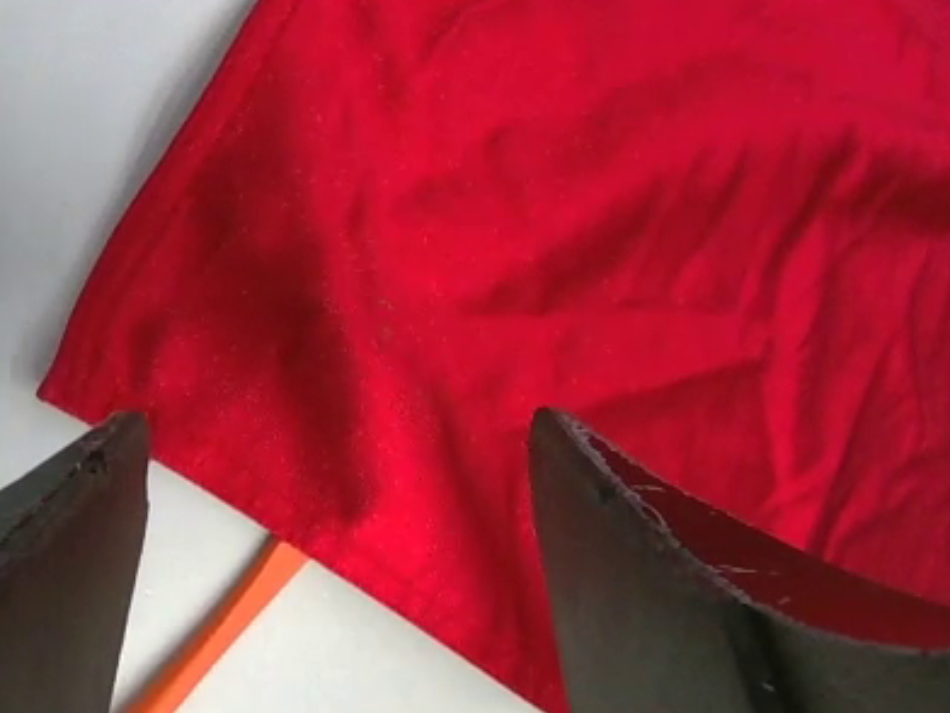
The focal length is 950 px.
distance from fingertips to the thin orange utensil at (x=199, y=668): 71 mm
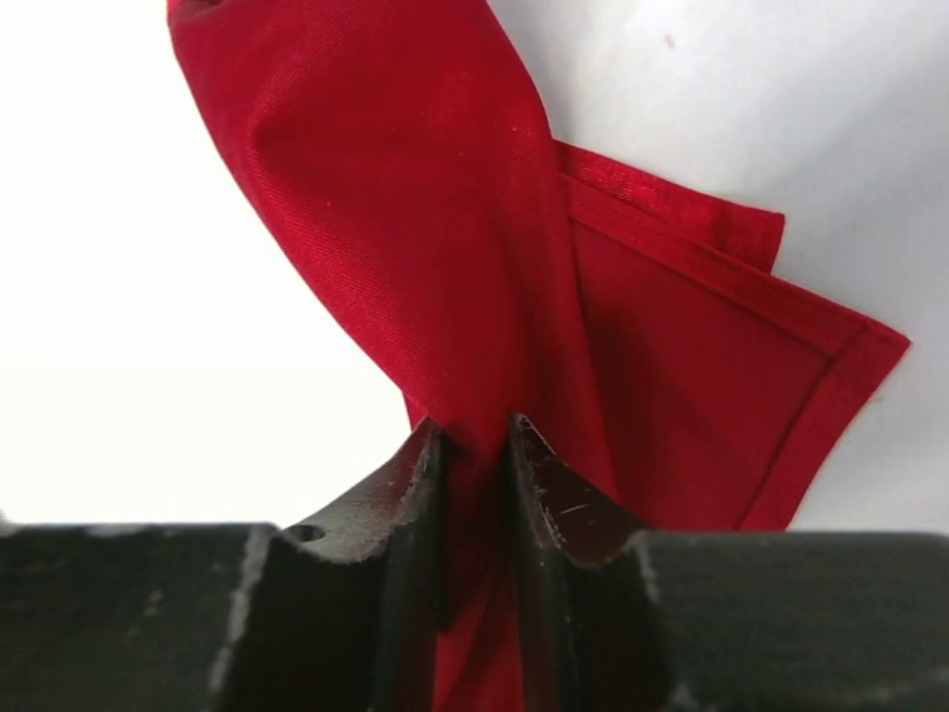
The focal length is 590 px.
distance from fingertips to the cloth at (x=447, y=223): 49 mm
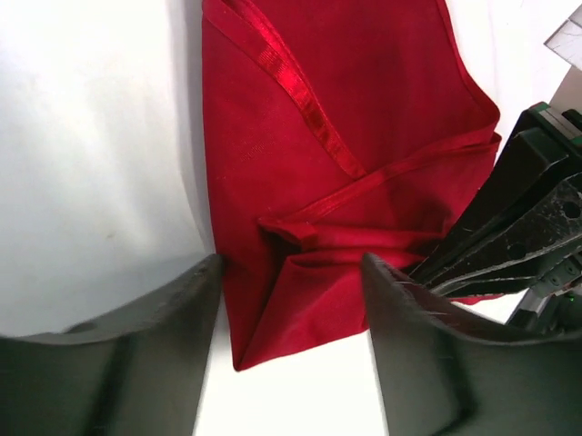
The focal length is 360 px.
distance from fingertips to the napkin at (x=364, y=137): 96 mm
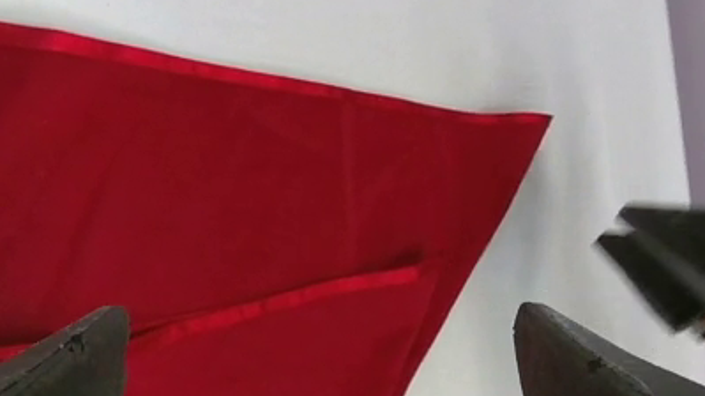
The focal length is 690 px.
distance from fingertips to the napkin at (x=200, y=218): 221 mm
